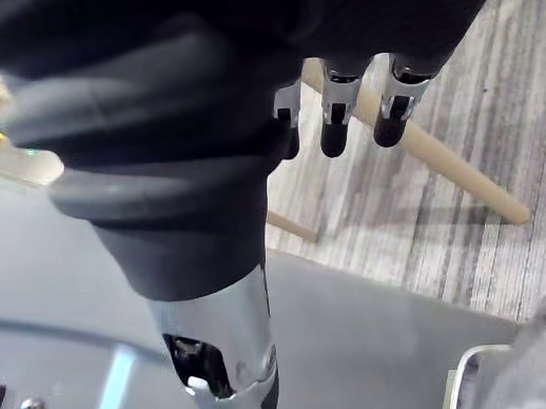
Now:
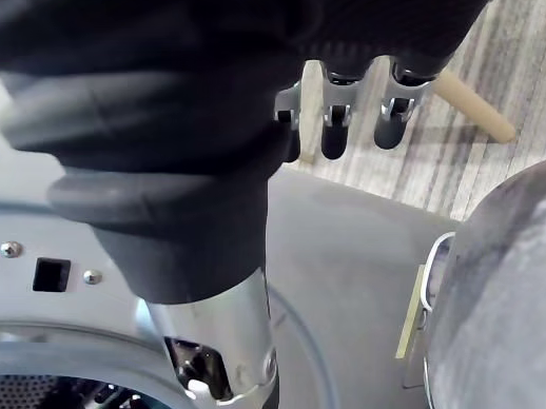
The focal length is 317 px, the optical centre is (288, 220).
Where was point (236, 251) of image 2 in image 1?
on the gripper
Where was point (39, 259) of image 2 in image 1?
out of view
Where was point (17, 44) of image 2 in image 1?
on the gripper
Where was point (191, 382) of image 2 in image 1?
on the gripper
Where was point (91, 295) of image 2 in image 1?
out of view
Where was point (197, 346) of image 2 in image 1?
on the gripper
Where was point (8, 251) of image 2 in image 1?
out of view
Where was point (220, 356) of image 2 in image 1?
on the gripper
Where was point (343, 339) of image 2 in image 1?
out of view
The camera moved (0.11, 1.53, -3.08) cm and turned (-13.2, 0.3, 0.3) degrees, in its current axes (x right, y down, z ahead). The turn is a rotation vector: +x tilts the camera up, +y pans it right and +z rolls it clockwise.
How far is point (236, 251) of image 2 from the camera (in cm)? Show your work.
Same point in image 1: it moves with the camera, so can't triangulate
Estimated depth ≈ 6.2 cm
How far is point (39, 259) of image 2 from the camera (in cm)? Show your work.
Same point in image 1: out of view, so can't triangulate
Estimated depth ≈ 15.9 cm
